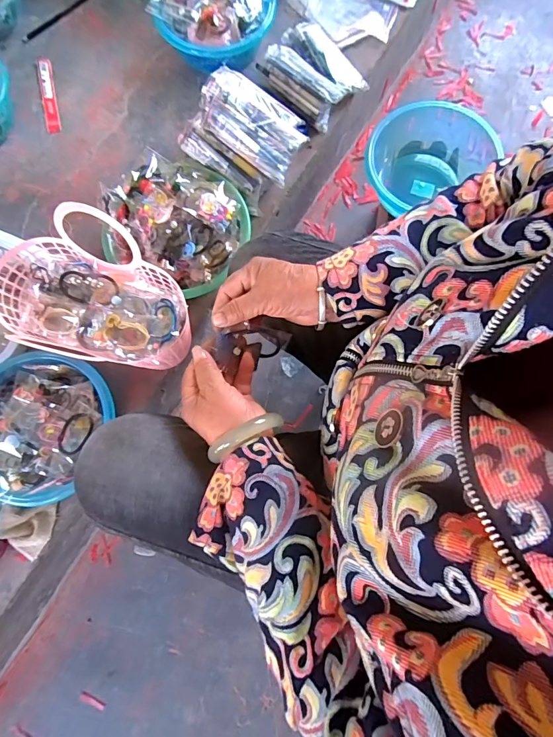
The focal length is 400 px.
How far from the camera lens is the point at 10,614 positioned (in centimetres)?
65.1

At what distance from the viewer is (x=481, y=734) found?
140 millimetres

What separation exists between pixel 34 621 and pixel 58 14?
48.43 inches

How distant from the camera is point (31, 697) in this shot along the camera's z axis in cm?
74.0

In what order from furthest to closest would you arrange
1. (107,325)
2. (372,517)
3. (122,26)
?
(122,26)
(107,325)
(372,517)

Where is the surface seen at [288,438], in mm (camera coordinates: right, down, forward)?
(14, 80, 458)

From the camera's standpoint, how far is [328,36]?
2.606ft

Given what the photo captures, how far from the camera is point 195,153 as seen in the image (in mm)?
682

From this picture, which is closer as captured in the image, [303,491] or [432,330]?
[432,330]

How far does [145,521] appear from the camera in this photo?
1.167 feet

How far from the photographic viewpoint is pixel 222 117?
63.4 centimetres

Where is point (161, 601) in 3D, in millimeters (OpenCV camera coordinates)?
(-225, 455, 778)

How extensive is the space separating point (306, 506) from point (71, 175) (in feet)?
2.510

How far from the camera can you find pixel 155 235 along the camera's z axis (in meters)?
0.653

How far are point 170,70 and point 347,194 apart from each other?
0.461m

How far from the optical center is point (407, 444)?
0.745 feet

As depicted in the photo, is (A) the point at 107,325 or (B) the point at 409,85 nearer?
(A) the point at 107,325

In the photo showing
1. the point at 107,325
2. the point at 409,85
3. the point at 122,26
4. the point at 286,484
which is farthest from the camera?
the point at 409,85

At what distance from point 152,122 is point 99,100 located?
4.75 inches

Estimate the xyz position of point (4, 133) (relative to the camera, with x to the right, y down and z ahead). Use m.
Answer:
(-0.520, -0.451, 0.763)

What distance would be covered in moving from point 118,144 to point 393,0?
0.659 m

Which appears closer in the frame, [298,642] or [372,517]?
[372,517]

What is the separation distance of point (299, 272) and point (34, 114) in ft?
2.527
